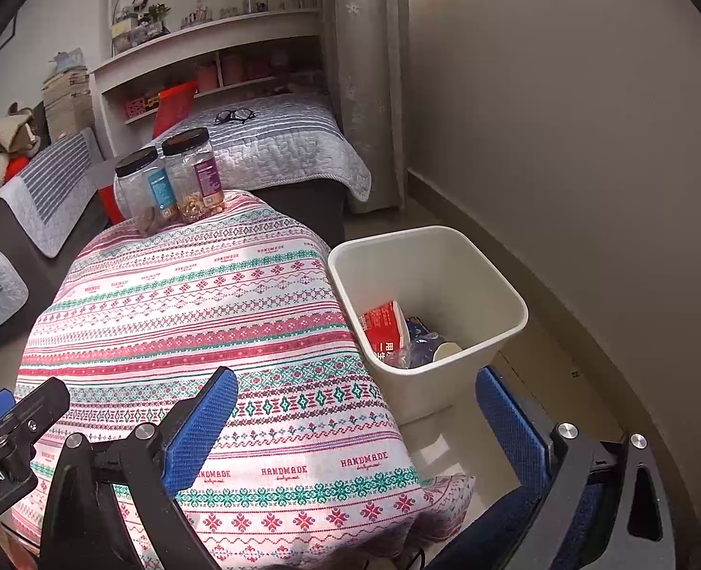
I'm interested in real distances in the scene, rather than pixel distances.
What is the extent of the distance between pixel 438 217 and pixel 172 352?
88.8cm

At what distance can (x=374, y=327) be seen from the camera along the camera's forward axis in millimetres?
526

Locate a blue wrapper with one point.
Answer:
(417, 331)

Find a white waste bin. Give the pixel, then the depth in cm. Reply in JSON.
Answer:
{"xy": [482, 282], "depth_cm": 41.5}

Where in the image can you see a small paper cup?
[447, 350]

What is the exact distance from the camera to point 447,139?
794 mm

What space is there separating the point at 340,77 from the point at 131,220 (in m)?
0.626

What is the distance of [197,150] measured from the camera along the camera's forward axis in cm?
43.4

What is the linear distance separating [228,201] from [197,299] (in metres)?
0.271

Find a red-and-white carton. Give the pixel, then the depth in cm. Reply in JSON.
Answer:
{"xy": [382, 327], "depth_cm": 52.2}

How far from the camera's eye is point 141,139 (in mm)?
1075

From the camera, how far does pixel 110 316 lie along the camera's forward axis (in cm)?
34.5

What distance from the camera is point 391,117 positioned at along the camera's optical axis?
2.371 ft

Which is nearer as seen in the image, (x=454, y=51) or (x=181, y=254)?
(x=181, y=254)

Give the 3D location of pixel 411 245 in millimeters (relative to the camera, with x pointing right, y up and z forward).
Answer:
(99, 64, 466)

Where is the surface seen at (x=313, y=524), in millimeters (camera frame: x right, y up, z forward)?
(-32, -200, 184)

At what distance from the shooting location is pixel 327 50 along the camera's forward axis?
0.662 m

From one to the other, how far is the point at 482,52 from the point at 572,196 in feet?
1.425

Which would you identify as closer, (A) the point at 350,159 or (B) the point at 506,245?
(A) the point at 350,159

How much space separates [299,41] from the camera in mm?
1001

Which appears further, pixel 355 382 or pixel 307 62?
pixel 307 62
